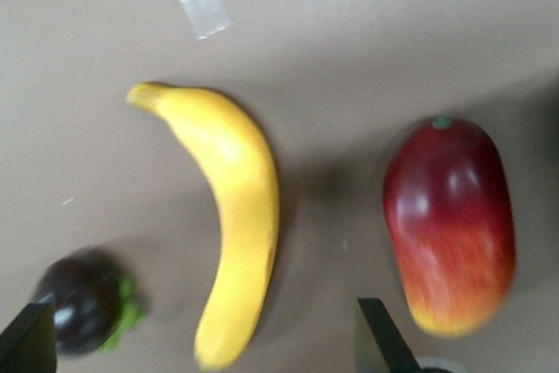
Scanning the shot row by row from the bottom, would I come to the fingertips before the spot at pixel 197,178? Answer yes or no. Yes
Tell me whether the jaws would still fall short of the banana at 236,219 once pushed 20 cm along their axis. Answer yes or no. No
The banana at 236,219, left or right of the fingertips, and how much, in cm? 0.8 to the right
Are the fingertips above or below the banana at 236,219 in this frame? Below
